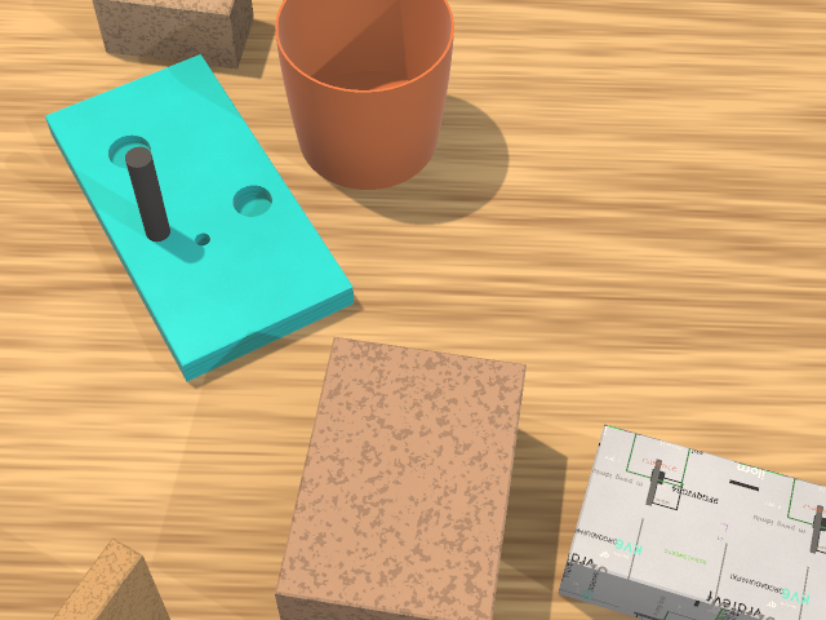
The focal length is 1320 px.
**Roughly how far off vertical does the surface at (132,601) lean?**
about 0 degrees

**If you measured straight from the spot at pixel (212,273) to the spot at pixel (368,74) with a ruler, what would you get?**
about 133 mm

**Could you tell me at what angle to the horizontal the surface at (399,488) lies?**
about 0 degrees

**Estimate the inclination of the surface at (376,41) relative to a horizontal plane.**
about 85 degrees

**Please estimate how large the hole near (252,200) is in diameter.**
about 17 mm

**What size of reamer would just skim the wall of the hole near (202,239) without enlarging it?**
about 7 mm

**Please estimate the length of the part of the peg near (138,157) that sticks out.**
about 50 mm

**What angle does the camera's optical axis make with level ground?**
about 57 degrees

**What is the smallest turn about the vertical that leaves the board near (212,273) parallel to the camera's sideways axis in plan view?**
about 60 degrees

